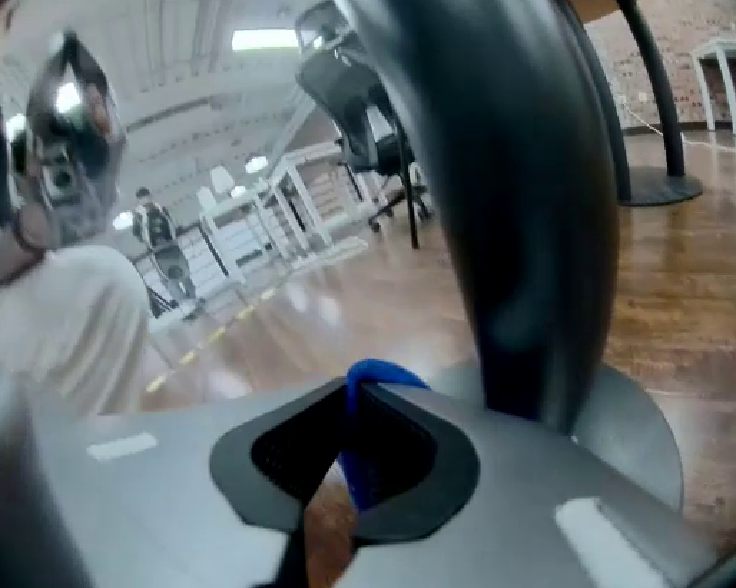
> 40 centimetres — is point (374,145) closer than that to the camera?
No
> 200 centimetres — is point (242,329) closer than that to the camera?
Yes
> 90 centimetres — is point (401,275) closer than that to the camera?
Yes
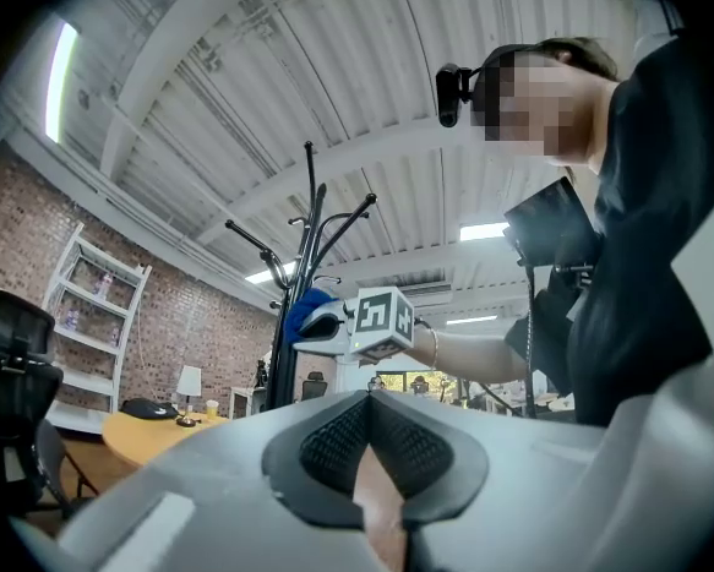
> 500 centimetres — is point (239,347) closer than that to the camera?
Yes
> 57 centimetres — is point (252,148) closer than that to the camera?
No
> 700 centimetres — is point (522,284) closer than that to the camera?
Yes
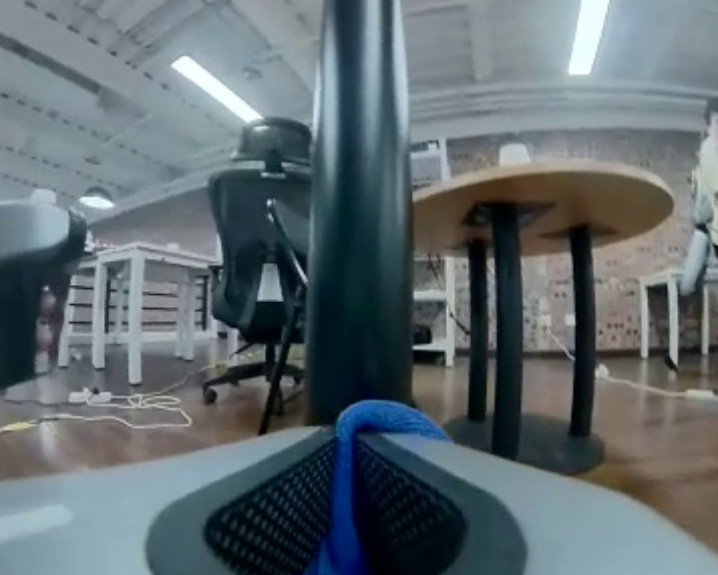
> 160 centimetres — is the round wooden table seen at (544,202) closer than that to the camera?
Yes
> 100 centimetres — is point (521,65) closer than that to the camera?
No
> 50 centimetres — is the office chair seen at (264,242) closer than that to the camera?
No
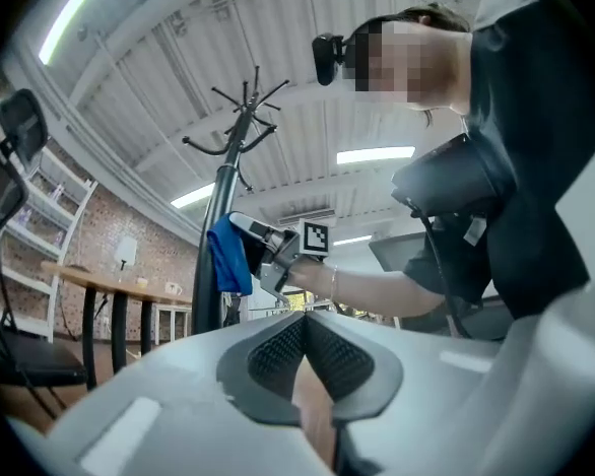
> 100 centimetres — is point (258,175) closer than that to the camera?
No
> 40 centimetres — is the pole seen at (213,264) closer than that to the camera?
Yes
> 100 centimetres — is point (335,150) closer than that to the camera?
No
